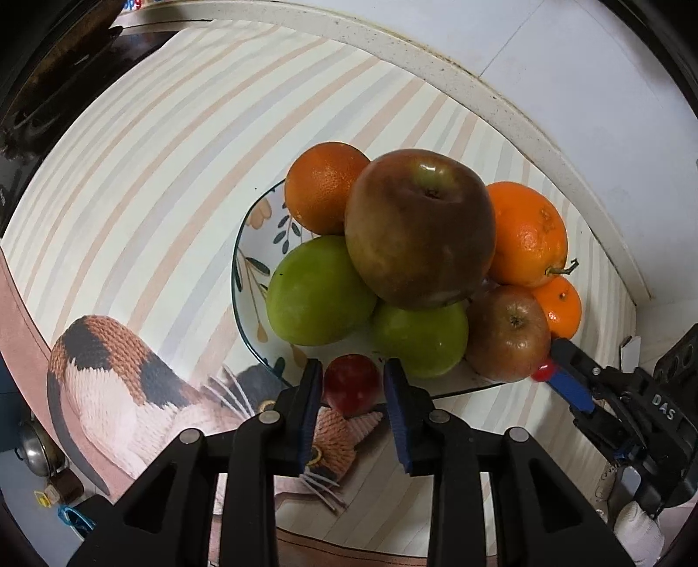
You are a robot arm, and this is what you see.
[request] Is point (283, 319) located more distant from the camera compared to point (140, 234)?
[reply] No
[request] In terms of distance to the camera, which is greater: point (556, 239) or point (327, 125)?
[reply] Point (327, 125)
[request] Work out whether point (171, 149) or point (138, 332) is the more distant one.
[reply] Point (171, 149)
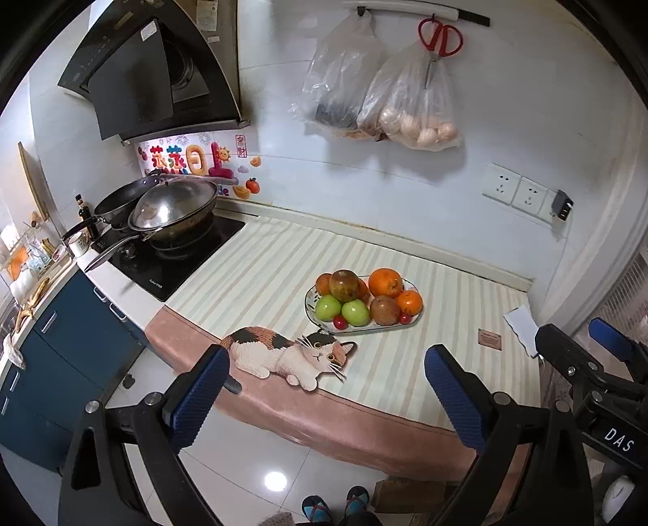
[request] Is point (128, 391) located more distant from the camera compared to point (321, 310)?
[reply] Yes
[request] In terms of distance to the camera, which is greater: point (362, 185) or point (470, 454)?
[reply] Point (362, 185)
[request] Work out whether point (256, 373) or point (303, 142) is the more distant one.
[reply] Point (303, 142)
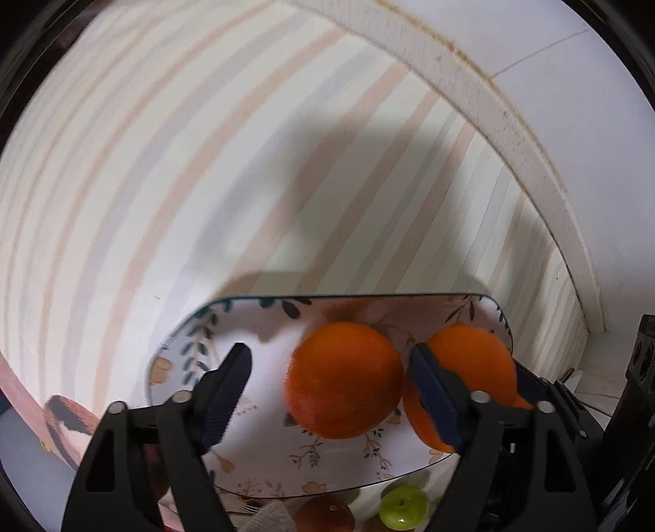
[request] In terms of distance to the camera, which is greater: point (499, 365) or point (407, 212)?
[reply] Point (407, 212)
